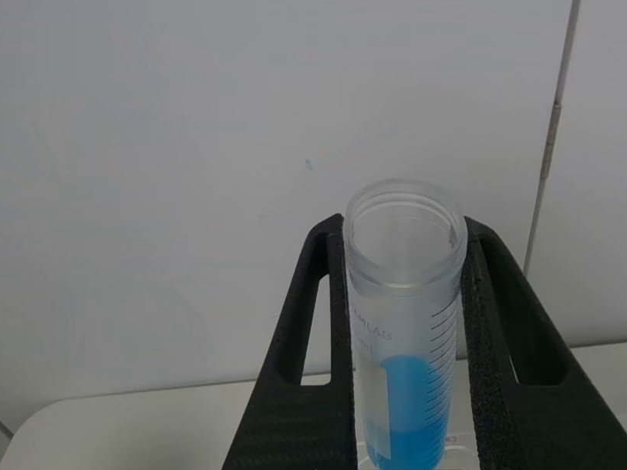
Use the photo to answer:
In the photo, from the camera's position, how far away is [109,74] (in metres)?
0.239

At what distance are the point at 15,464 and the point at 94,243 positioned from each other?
0.634 feet

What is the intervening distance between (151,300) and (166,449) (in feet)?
0.375

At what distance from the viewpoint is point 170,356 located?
14.68 inches

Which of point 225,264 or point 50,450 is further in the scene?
point 50,450

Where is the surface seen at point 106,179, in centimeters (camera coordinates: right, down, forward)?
(-10.9, -2.9, 27.5)

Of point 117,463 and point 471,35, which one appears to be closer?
point 471,35

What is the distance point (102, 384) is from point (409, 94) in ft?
1.037

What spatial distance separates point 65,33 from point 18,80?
0.114ft

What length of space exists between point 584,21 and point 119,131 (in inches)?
8.98

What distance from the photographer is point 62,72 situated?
0.238m

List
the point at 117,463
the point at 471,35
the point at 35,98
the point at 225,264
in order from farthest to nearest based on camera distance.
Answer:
the point at 117,463
the point at 225,264
the point at 35,98
the point at 471,35

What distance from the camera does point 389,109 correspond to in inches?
9.76

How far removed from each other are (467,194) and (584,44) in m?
0.096

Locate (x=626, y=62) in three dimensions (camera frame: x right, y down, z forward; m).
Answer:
(0.154, -0.085, 0.231)

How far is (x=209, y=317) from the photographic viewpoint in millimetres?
346

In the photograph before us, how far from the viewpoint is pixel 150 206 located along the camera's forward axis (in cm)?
28.6

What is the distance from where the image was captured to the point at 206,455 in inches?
13.91

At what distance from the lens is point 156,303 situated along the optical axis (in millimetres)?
337

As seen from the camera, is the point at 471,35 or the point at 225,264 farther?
the point at 225,264

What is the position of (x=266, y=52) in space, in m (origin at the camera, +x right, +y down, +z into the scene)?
(-0.021, -0.083, 0.230)

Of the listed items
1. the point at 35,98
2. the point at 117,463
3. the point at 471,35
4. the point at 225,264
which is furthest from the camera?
the point at 117,463

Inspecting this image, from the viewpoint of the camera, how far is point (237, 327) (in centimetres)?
35.4
